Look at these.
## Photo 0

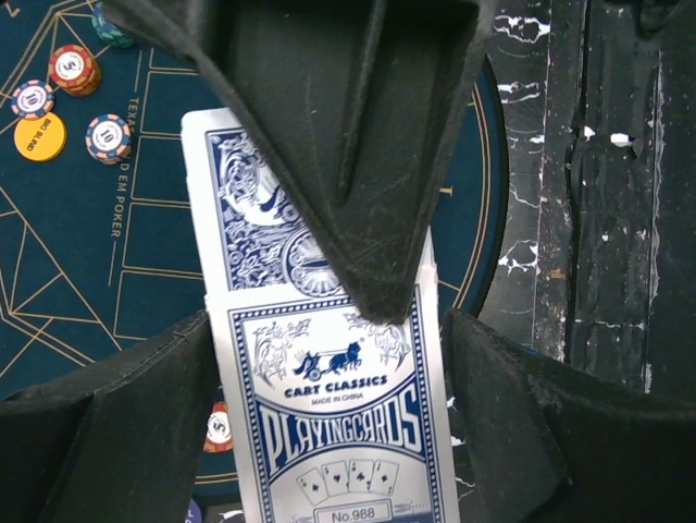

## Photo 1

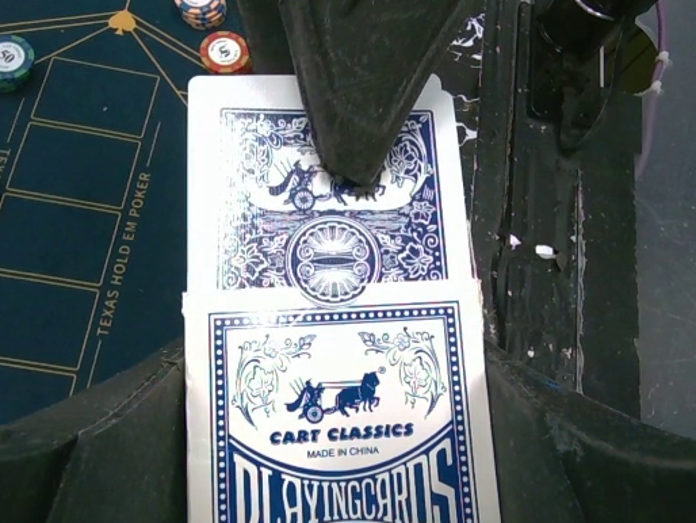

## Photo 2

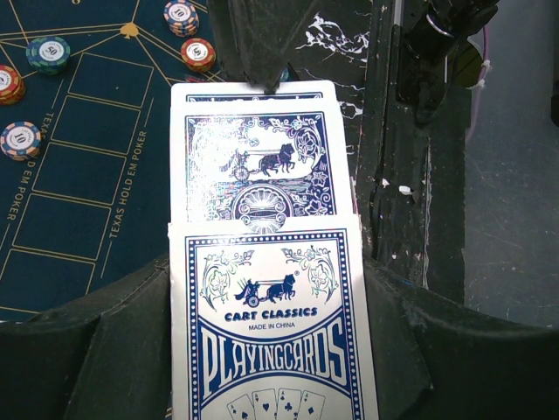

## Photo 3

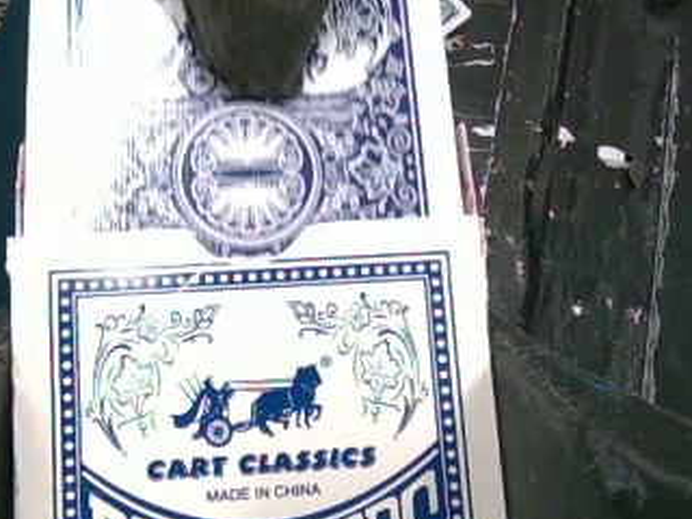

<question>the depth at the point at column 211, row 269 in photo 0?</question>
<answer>Around 11.8 centimetres.</answer>
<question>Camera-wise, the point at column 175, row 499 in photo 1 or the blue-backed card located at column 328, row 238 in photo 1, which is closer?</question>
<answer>The point at column 175, row 499 in photo 1.</answer>
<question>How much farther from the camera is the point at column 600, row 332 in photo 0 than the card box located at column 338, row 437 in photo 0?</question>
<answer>Around 25.2 centimetres.</answer>
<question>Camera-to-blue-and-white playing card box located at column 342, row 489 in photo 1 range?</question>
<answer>Around 10.6 centimetres.</answer>
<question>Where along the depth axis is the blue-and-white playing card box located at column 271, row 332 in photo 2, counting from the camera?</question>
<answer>Around 10.9 centimetres.</answer>
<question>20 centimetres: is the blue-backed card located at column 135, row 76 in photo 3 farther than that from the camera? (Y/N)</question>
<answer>N.</answer>
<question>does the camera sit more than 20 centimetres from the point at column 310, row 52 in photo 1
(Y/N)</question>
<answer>N.</answer>
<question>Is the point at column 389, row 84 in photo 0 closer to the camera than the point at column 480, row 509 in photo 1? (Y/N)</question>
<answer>N.</answer>
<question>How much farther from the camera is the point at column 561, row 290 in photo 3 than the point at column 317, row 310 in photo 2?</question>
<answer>35.2 centimetres.</answer>
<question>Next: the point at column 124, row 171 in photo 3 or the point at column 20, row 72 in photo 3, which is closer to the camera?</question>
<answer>The point at column 124, row 171 in photo 3.</answer>
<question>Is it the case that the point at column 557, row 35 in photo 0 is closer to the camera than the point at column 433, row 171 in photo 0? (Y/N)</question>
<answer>N.</answer>
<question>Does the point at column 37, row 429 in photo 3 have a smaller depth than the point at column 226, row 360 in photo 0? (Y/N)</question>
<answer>Y.</answer>
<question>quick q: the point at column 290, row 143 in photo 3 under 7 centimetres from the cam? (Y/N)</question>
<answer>N.</answer>
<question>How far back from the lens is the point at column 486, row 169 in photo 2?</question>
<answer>Around 47.8 centimetres.</answer>
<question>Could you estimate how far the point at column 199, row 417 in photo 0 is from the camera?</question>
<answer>Around 12.2 centimetres.</answer>
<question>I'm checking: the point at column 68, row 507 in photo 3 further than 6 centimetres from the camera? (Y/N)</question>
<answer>Y.</answer>
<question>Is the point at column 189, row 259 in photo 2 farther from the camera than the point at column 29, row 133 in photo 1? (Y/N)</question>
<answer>N.</answer>
